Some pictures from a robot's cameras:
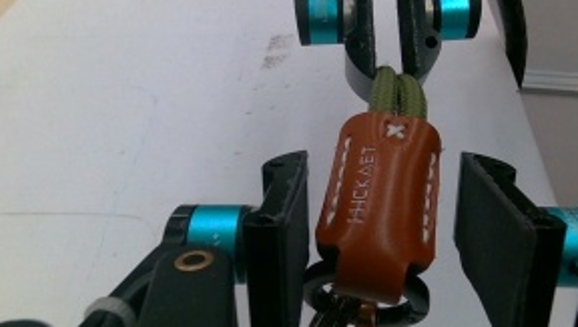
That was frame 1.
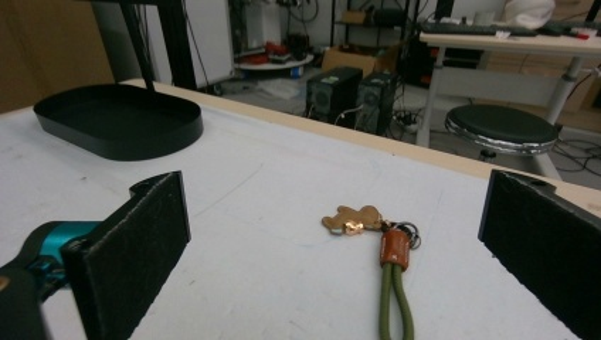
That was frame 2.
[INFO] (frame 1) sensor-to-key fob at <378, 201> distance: 7.7 cm
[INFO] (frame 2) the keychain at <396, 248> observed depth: 24.6 cm
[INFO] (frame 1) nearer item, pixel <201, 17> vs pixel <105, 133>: pixel <105, 133>
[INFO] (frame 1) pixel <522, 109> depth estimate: 33.2 cm
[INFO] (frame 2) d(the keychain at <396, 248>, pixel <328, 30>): 335.9 cm
